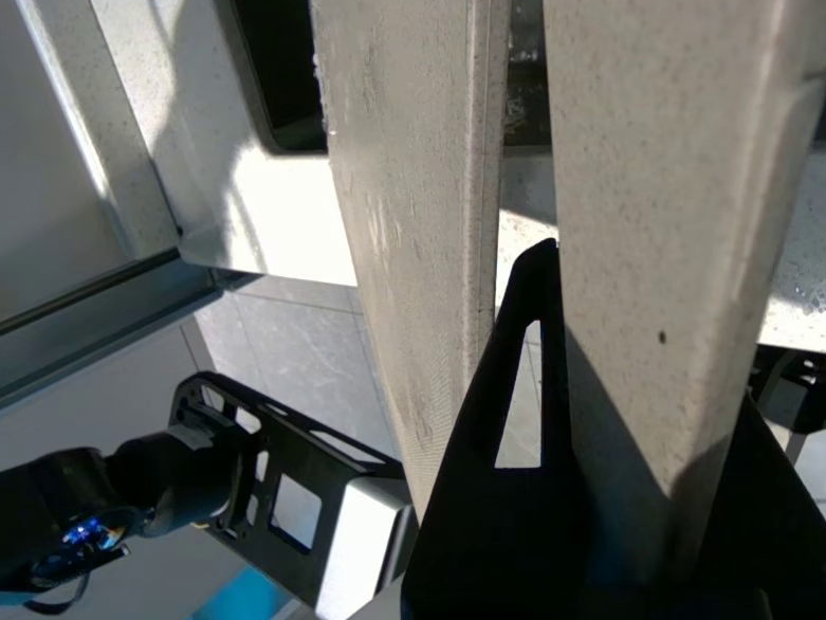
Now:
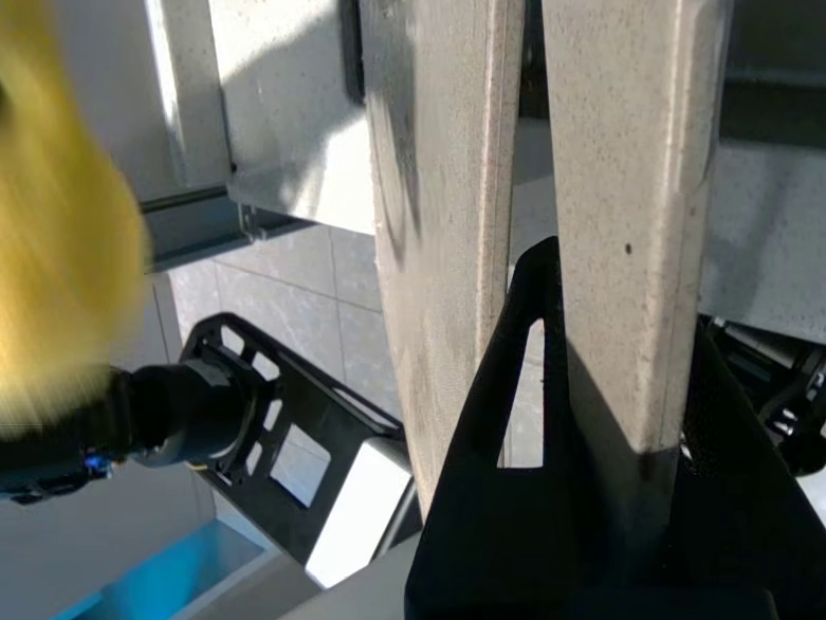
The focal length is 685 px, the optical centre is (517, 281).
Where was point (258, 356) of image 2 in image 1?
[239, 411]
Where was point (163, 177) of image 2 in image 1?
[112, 253]
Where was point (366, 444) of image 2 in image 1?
[350, 486]
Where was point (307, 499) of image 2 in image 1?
[307, 543]
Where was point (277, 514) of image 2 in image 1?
[284, 563]
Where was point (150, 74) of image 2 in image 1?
[75, 156]
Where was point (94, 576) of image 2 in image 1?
[178, 608]
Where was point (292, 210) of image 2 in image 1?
[240, 264]
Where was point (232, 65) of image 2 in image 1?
[154, 131]
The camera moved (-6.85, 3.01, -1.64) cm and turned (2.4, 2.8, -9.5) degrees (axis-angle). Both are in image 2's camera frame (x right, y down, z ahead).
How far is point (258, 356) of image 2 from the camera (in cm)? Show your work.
Same point in image 1: (239, 411)
Lens distortion: small
With the camera's turn undone = (239, 411) rotated by (-2.4, -2.8, 9.5) degrees = (176, 392)
Disparity in x = 176 − 258 = -82 px
Pixels from centre = 176 − 517 = -341 px
Depth = (focal length × move right − pixels from centre × move ahead) / disparity = (685 × (-6.85) − (-341) × (-1.64)) / (-82) = (-4692.25 − 559.24) / (-82) = -5251.49 / (-82) = 64.0 cm
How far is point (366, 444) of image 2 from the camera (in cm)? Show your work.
Same point in image 1: (350, 486)
Lens distortion: small
With the camera's turn undone = (350, 486) rotated by (-2.4, -2.8, 9.5) degrees = (277, 487)
Disparity in x = 277 − 366 = -89 px
Pixels from centre = 277 − 517 = -240 px
Depth = (focal length × move right − pixels from centre × move ahead) / disparity = (685 × (-6.85) − (-240) × (-1.64)) / (-89) = (-4692.25 − 393.6) / (-89) = -5085.85 / (-89) = 57.1 cm
